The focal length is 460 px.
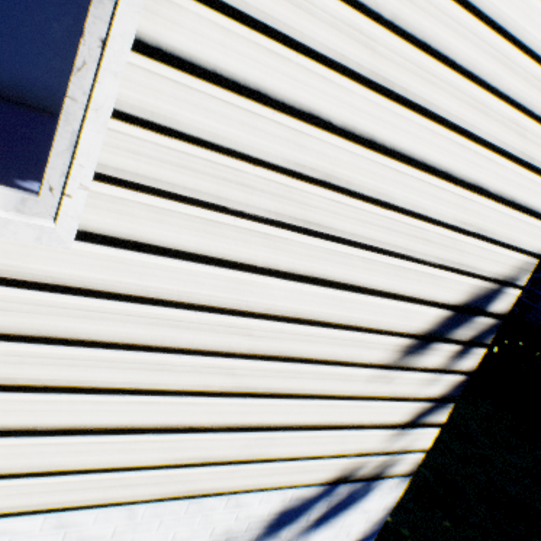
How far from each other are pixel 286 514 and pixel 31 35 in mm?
10172

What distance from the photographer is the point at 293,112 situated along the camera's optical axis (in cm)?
134

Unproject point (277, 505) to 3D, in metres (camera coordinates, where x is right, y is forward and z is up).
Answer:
(0.02, 2.21, -1.07)

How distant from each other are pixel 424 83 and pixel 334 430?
1479 mm

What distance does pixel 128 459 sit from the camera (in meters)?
1.64

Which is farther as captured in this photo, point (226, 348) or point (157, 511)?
point (157, 511)

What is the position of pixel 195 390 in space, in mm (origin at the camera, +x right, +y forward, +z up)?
(-270, 1650, -420)

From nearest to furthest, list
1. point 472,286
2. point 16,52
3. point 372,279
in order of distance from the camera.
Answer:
1. point 372,279
2. point 472,286
3. point 16,52

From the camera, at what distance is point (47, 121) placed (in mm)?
8374

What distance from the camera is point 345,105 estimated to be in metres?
1.41

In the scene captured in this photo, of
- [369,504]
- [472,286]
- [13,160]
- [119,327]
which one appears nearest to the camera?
[119,327]

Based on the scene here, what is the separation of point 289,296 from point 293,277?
75mm

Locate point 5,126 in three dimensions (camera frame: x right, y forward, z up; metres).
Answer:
(-4.01, 6.58, 2.17)

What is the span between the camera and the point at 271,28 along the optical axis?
3.92 feet

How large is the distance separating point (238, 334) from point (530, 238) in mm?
1457

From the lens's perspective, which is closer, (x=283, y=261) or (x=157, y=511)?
(x=283, y=261)

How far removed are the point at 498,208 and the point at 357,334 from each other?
79 centimetres

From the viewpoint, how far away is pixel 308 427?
205 cm

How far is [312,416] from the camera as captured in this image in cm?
204

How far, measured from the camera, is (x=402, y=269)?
1.88 m

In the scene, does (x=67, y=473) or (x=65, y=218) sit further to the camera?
(x=67, y=473)

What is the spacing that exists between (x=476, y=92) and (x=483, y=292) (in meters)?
0.95

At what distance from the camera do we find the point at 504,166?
6.21ft
